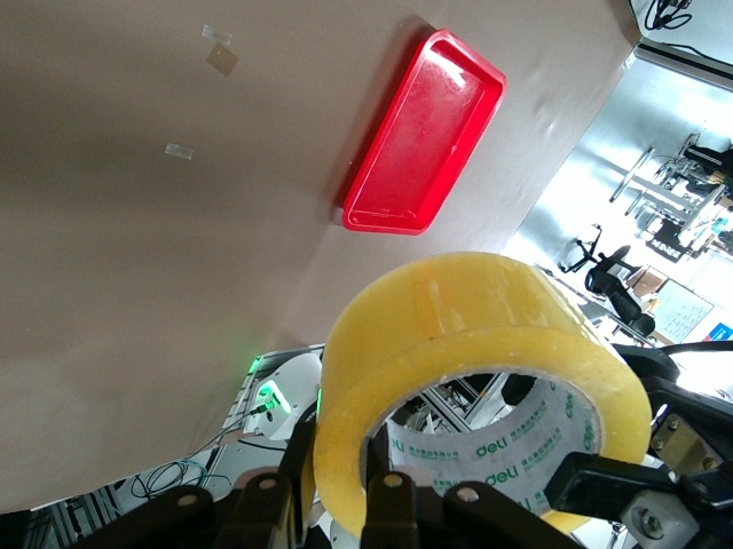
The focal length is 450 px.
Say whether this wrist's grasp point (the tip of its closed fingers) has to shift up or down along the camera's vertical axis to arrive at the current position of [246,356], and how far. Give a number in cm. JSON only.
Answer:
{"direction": "down", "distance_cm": 8.3}

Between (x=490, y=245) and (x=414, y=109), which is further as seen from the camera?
(x=490, y=245)

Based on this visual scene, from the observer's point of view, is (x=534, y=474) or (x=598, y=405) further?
(x=534, y=474)

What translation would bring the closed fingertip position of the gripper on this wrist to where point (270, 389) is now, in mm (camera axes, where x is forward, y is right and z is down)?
(725, -189, 159)

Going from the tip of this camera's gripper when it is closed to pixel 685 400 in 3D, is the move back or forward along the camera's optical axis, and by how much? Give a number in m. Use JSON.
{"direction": "forward", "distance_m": 0.050}

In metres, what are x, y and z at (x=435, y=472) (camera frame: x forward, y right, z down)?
(0.184, 0.027, 0.080)

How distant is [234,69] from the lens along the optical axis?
19.36 inches

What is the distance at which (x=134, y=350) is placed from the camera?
2.111ft

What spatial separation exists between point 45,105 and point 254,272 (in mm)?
363

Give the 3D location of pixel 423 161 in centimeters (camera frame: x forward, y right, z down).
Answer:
(83.2, 10.0, -22.1)

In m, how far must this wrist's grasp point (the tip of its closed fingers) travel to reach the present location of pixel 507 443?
0.07

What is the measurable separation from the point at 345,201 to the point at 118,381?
0.45 metres

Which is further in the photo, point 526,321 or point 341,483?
point 341,483

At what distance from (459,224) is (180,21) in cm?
78.5

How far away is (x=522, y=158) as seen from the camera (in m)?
1.10

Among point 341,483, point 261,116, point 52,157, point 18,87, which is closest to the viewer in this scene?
point 341,483

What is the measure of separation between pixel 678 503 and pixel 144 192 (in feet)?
1.78

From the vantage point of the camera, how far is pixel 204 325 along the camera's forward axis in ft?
2.33

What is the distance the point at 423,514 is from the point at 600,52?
121.7 cm

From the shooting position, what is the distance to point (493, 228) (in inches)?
48.93

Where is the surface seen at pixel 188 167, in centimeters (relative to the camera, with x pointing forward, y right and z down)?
(52.7, -21.7, -13.4)

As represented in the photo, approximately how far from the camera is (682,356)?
0.30m

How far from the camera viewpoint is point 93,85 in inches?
16.28

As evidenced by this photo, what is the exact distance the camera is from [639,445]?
0.474ft

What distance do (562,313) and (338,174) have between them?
612 millimetres

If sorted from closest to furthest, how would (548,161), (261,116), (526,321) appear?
(526,321) → (261,116) → (548,161)

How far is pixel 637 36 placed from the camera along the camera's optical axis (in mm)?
1112
